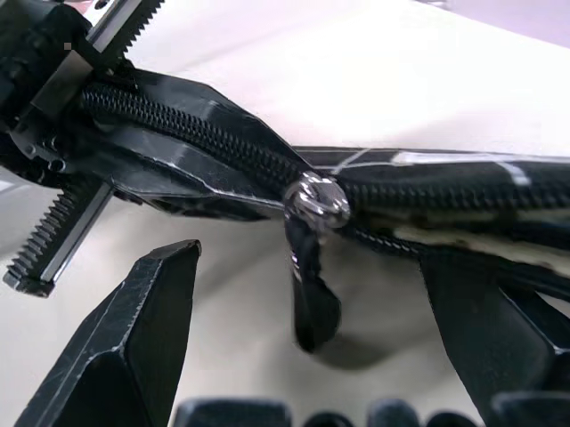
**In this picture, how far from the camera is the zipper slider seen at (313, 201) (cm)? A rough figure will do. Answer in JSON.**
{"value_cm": 7}

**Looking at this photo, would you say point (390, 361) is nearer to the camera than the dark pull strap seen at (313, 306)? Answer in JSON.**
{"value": false}

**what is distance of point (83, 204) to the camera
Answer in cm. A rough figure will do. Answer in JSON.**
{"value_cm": 11}

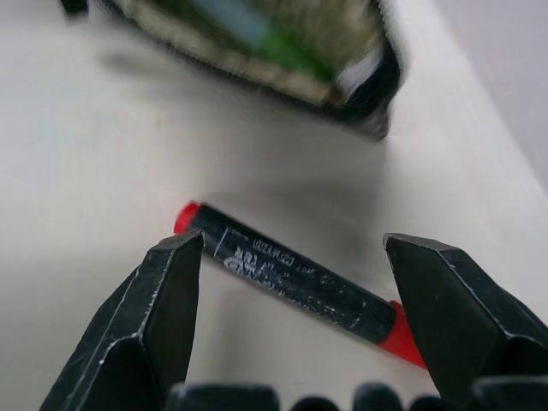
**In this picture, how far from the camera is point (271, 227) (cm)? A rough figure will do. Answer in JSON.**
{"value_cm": 16}

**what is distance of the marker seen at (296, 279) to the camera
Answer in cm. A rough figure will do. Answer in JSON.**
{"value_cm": 14}

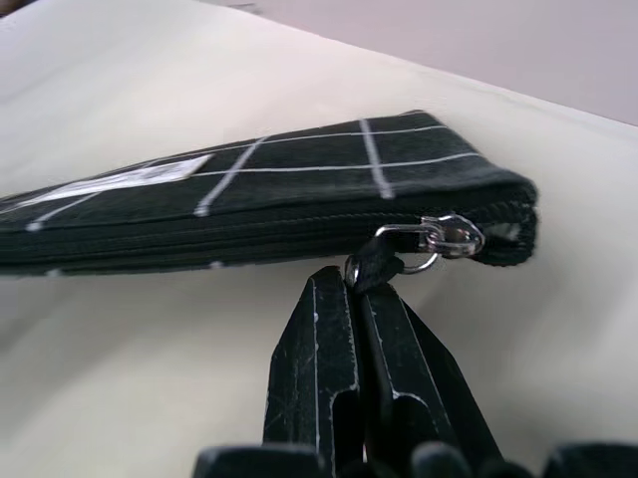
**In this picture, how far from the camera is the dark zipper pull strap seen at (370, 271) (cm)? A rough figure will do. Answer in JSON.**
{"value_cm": 8}

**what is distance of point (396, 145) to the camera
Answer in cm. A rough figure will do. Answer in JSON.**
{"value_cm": 12}

